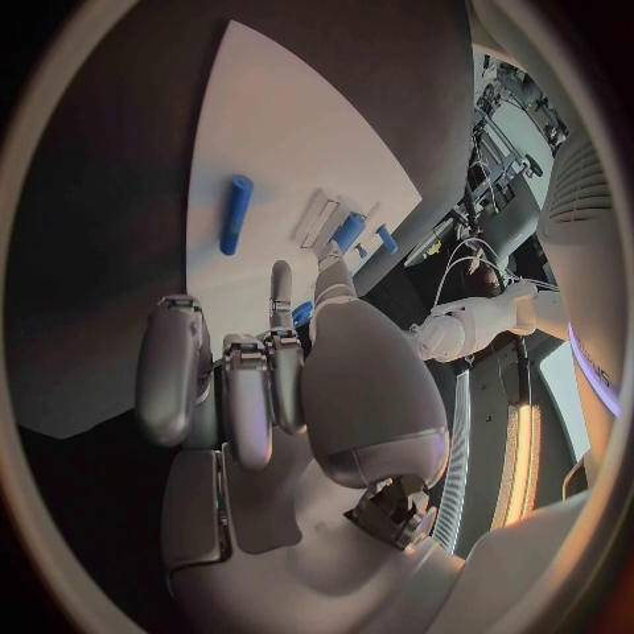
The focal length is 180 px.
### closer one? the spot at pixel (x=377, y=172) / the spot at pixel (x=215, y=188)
Should be the spot at pixel (x=215, y=188).

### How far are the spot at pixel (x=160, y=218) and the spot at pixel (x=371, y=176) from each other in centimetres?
I get 20.0 cm.

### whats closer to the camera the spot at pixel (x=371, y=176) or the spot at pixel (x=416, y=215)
the spot at pixel (x=371, y=176)

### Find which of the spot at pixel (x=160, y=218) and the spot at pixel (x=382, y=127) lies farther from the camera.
The farther one is the spot at pixel (x=382, y=127).

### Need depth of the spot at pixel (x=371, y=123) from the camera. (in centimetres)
It's 11.3 cm away.

